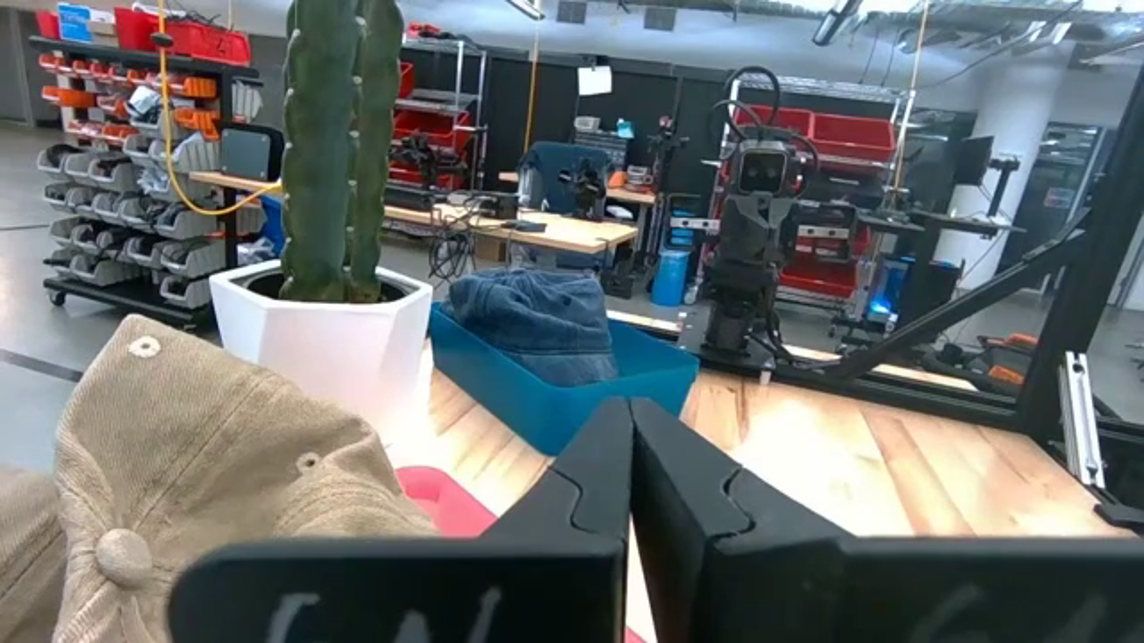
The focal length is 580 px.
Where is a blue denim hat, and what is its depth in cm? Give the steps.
Position in the image: (533, 313)
Opposite edges: (463, 327), (608, 327)
Size in the image = 608 − 463 = 145 px
True size ≈ 14.7 cm
Distance = focal length × true size ÷ size in the image = 580 × 14.7 ÷ 145 = 58.8 cm
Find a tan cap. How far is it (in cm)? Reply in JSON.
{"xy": [197, 454], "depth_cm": 18.4}
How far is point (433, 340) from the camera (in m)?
0.637
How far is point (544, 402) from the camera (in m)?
0.478
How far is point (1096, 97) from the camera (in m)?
3.840
